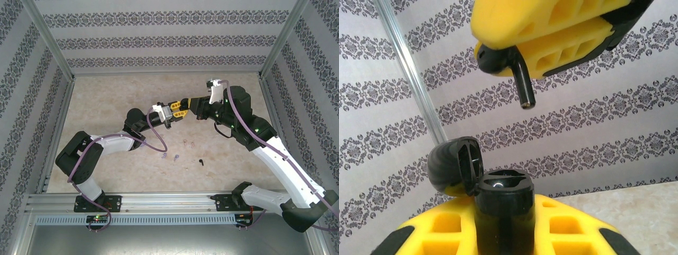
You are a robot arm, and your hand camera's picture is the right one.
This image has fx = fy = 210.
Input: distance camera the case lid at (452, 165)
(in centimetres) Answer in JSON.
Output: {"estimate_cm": 6.4}
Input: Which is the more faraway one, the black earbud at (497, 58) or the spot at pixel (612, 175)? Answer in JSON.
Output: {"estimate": "spot at pixel (612, 175)"}
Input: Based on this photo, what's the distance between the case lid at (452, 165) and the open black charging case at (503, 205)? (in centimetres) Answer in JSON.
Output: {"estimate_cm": 2.0}
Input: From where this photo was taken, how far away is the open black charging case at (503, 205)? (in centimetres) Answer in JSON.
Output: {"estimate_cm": 6.0}
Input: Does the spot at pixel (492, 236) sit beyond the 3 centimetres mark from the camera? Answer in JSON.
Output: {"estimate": true}
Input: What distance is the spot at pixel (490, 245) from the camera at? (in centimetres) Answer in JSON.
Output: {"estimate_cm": 6.3}
